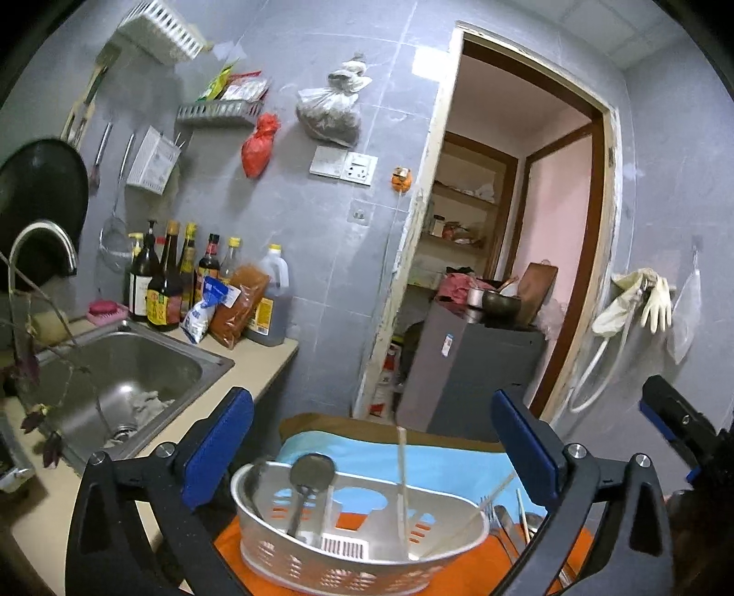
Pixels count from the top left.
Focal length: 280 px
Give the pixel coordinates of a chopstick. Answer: (403, 486)
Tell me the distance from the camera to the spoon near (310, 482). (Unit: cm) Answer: approximately 17.8 cm
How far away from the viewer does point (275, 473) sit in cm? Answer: approximately 17.9 cm
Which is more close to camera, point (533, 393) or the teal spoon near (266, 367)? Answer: no teal spoon in this image
